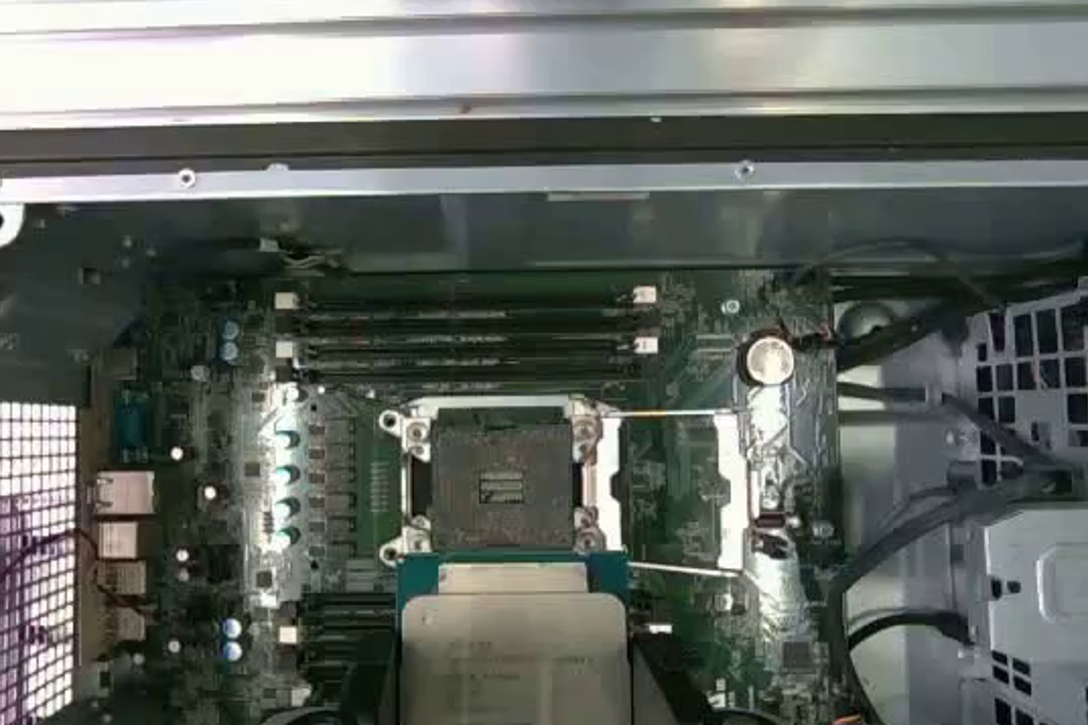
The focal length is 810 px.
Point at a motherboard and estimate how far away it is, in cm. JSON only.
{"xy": [323, 425], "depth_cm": 34.3}
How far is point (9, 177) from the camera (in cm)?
20.1
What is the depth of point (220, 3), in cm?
38.0
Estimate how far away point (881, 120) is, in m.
0.197
